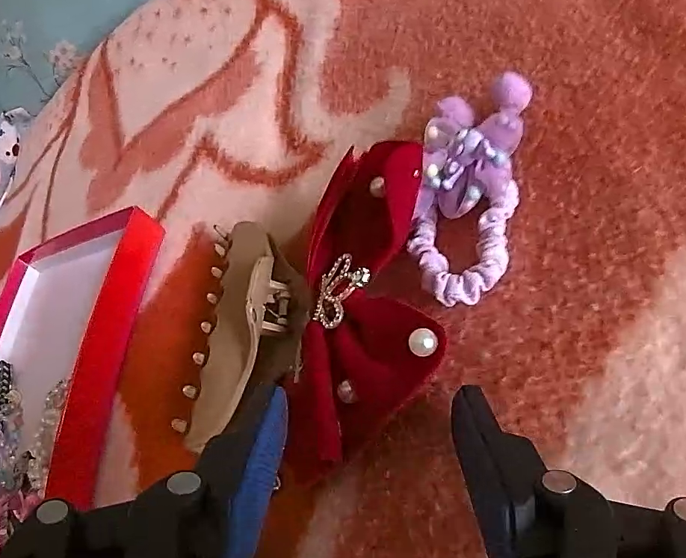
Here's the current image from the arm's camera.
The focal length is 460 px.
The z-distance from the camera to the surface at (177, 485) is 76 millimetres.
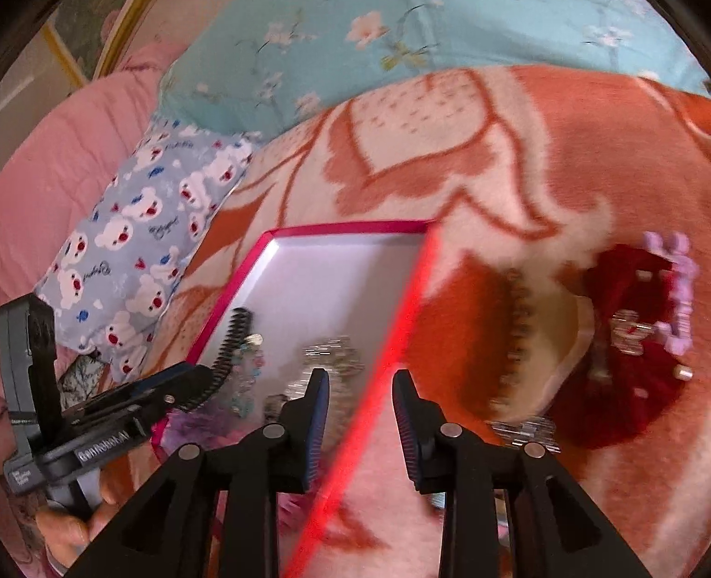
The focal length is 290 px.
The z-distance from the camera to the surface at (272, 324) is 268 millimetres.
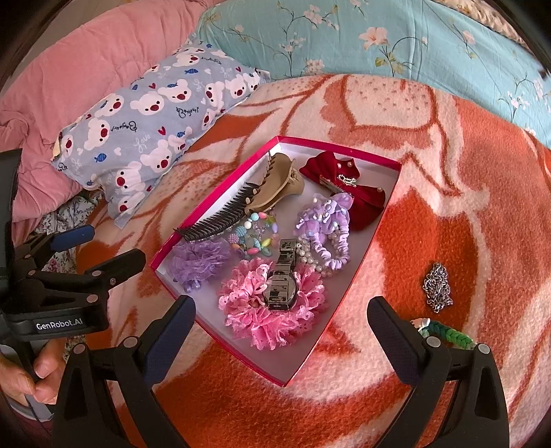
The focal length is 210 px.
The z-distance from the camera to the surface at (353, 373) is 147 millimetres.
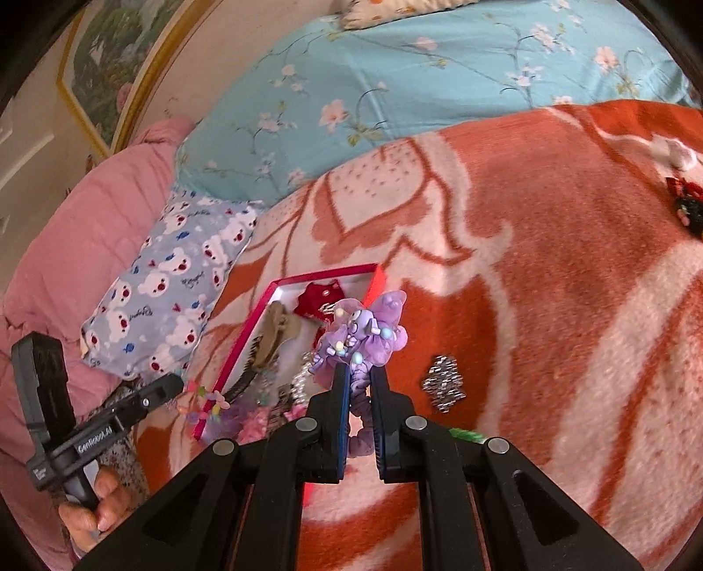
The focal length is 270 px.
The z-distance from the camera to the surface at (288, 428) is 77 millimetres.
